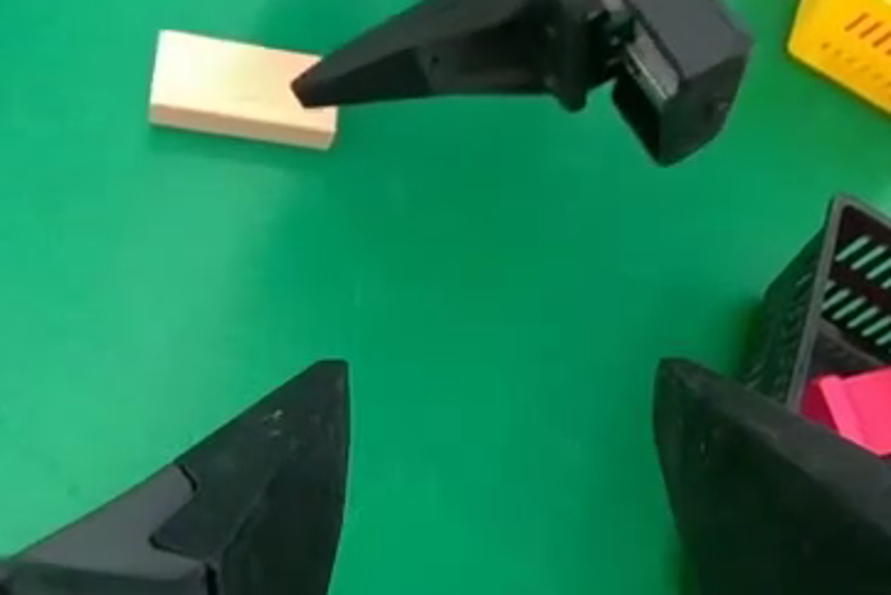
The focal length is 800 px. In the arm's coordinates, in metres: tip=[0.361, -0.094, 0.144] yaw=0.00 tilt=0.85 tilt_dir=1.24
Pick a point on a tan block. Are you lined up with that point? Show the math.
Tan block: pixel (220, 95)
Going straight down, the gripper lands at: (295, 530)
Gap right in the image ≈ -0.037 m
Gap up in the image ≈ 0.132 m
Image right, in the arm's axes = (cos(yaw), sin(yaw)) = (cos(0.00), sin(0.00)) = (1.000, 0.000)
Image up, in the arm's axes = (-sin(yaw), cos(yaw)) = (0.000, 1.000)
Move = gap right · image right + gap up · image up = -0.037 · (1.000, 0.000) + 0.132 · (0.000, 1.000) = (-0.037, 0.132) m
Target = tip + move = (0.361, -0.094) + (-0.037, 0.132) = (0.324, 0.038) m
Length of the move = √((-0.037)² + 0.132²) = 0.137 m
Lined up (within 0.02 m)? 0.137 ≥ 0.02, so no
